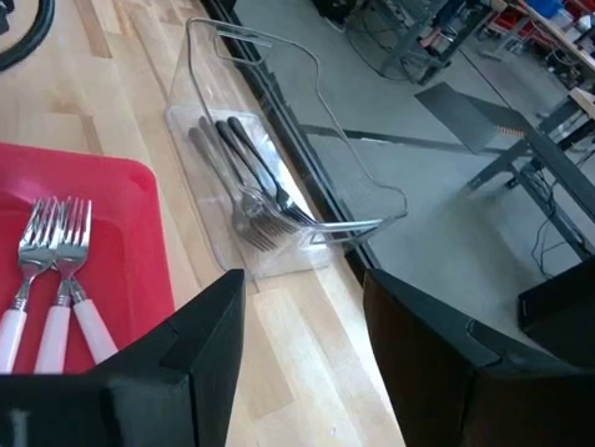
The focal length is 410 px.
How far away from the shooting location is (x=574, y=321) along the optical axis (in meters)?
1.995

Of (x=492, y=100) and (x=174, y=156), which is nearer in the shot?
(x=174, y=156)

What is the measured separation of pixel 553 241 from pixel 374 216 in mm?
2841

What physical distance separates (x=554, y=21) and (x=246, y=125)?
5.816 m

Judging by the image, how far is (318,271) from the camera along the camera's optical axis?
0.428m

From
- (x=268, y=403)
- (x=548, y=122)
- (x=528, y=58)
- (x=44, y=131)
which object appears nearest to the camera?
(x=268, y=403)

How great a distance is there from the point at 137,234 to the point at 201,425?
27.3 cm

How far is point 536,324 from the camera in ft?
6.836

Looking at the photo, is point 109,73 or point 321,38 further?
point 321,38

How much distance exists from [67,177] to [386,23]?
12.151 ft

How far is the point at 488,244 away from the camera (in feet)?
8.252

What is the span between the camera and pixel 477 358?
0.205ft

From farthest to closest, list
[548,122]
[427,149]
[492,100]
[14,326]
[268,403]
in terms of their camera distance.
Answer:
[492,100] > [427,149] > [548,122] > [268,403] > [14,326]

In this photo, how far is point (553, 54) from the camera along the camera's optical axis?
5.897 meters

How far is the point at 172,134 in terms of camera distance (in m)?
0.431

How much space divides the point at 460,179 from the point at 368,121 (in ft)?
2.544

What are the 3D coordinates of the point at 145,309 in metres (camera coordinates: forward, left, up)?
(0.289, 0.111, -0.062)

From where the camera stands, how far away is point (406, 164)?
2571 mm

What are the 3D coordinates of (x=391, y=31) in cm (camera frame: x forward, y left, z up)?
(346.2, -79.1, 162.9)

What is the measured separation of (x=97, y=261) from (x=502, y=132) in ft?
13.625

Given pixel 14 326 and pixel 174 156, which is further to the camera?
pixel 174 156

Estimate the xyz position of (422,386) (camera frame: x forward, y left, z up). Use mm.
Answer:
(76, -23, -30)

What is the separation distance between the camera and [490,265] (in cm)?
237.9
